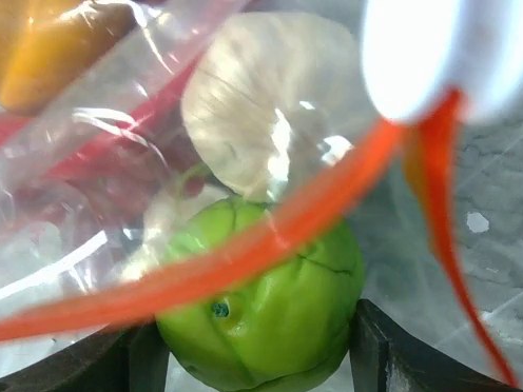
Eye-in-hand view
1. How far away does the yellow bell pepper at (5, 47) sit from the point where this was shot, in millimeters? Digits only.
164
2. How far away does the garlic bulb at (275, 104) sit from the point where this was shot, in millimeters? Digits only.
137
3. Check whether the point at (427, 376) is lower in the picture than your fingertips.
yes
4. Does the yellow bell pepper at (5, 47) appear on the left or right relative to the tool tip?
left
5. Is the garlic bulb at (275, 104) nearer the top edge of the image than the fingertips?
yes
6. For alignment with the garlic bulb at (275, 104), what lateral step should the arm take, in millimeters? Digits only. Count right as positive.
4
